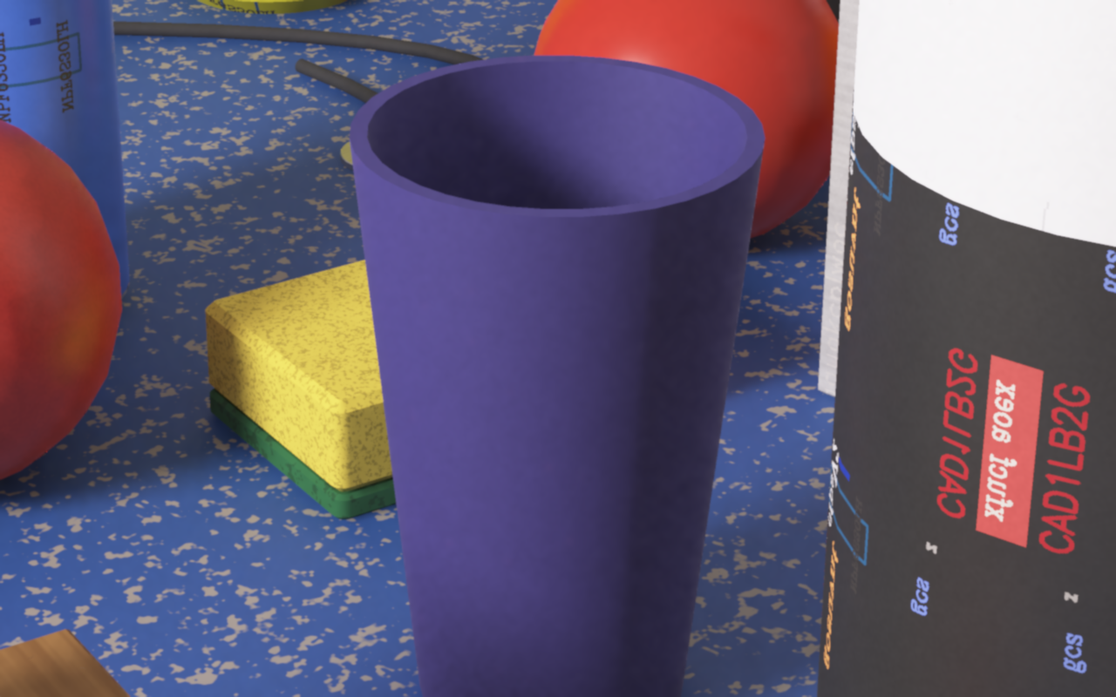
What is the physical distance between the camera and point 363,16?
2.808ft

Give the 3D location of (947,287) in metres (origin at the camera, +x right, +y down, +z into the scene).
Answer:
(0.049, -0.008, 0.369)

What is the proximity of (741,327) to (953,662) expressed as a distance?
0.956 ft

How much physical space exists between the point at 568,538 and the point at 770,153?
20.2 centimetres

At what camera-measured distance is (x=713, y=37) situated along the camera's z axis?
0.672 m

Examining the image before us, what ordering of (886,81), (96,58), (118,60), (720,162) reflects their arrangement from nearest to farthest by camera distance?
(886,81) < (720,162) < (96,58) < (118,60)

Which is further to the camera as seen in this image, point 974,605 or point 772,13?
point 772,13

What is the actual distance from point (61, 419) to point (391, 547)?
2.81 inches

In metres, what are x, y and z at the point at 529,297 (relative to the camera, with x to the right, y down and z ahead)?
(-0.005, -0.008, 0.472)

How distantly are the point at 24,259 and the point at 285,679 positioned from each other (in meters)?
0.099

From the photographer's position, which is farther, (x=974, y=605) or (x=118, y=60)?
(x=118, y=60)

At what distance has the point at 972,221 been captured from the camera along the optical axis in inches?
14.26

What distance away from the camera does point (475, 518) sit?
499mm

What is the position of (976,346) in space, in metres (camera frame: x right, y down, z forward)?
(0.053, 0.000, 0.368)

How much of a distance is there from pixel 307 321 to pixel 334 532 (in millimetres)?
50

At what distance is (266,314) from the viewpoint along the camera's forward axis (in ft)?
2.030

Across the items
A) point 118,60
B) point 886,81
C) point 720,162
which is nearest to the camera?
point 886,81

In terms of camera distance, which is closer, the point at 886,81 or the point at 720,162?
the point at 886,81

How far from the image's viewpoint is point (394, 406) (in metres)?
0.503

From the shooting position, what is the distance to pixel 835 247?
0.630m

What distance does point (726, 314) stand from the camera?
494 millimetres

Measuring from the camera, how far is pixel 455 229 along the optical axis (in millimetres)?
469

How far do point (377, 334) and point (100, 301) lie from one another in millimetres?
104
